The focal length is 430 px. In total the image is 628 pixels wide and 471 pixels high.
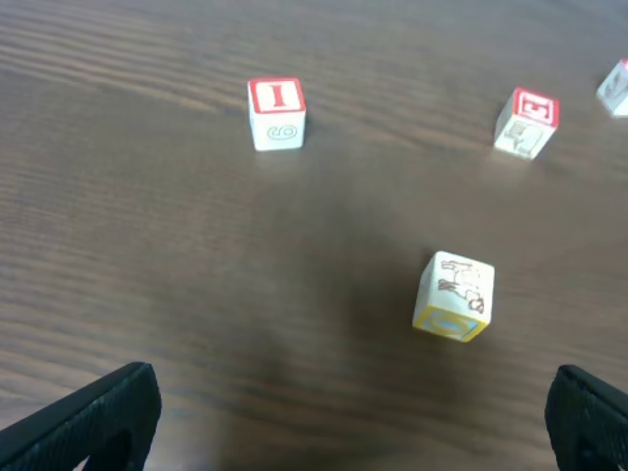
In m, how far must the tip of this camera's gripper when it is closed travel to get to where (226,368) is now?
0.12

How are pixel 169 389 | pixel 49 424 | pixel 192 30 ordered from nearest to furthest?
pixel 49 424 < pixel 169 389 < pixel 192 30

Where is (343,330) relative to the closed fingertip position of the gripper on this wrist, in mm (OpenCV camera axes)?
(8, 13, 115)

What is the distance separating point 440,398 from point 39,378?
0.18 meters

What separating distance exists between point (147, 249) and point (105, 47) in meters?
0.17

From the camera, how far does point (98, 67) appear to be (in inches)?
11.43

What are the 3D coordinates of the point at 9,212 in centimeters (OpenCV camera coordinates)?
(-15.5, -1.2, 22.9)

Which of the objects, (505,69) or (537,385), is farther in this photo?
(505,69)

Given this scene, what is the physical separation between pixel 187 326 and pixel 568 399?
0.17 m

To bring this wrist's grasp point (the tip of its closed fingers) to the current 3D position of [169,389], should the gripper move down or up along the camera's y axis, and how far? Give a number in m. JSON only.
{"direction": "down", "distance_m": 0.033}

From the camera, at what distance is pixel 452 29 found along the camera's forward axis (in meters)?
0.35

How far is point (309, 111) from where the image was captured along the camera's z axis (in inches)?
11.28

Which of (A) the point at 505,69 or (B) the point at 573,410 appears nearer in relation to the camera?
(B) the point at 573,410

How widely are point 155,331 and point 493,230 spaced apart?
7.62 inches

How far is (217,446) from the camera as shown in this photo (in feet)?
0.59

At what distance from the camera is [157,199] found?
0.788ft

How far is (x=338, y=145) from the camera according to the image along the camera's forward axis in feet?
0.90

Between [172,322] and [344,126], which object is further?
[344,126]

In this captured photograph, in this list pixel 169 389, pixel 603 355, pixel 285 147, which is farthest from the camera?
pixel 285 147

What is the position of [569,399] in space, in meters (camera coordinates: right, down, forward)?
(0.053, 0.034, 0.083)

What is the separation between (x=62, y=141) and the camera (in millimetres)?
256

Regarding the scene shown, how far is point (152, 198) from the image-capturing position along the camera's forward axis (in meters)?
0.24

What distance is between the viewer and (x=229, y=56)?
1.011 ft

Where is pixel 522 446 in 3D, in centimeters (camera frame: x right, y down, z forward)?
(9.6, 9.8, 18.7)

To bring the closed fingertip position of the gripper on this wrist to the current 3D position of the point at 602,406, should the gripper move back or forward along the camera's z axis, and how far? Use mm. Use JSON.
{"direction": "back", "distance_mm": 24}

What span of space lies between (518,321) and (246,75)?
23.6cm

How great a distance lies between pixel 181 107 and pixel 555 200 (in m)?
0.25
